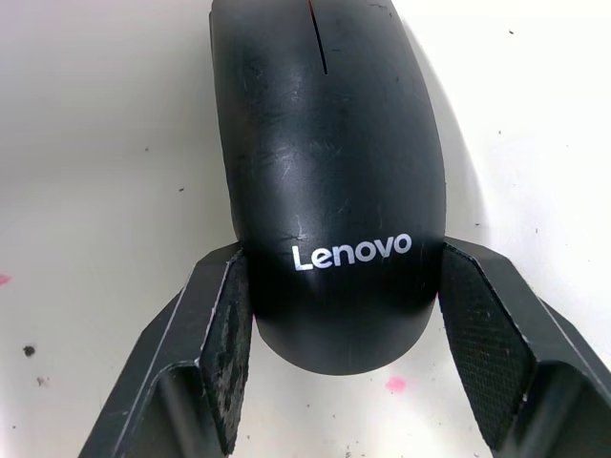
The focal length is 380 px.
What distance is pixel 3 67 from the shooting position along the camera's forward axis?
12.2cm

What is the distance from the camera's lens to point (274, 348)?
0.298 ft

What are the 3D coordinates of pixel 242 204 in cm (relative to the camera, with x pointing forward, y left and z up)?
(8.7, 1.5, 0.5)

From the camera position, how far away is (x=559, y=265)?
123mm

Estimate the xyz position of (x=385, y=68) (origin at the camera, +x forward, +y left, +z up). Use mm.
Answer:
(90, -19, 38)

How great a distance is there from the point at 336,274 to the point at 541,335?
38 mm

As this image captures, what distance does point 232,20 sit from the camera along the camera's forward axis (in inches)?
3.77

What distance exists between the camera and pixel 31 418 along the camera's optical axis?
0.115 meters

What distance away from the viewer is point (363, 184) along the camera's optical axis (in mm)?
81

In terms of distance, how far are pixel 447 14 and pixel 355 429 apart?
0.143 meters

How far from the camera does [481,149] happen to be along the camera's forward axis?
12.5cm

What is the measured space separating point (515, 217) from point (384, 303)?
2.78 inches

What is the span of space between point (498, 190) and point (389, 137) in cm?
6.1

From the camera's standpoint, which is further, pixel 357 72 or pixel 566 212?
pixel 566 212

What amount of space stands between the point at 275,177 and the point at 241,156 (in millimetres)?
12

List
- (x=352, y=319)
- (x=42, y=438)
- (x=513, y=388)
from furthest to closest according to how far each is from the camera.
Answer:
(x=42, y=438) > (x=352, y=319) > (x=513, y=388)

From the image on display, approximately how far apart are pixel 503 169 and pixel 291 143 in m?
0.081

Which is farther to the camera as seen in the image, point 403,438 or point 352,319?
point 403,438

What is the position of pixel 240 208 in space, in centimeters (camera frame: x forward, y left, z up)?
(8.9, 1.6, 0.4)

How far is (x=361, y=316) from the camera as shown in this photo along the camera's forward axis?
80mm

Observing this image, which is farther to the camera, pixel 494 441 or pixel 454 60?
pixel 454 60

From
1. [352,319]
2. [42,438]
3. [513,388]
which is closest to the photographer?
[513,388]

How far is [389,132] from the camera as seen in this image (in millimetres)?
85
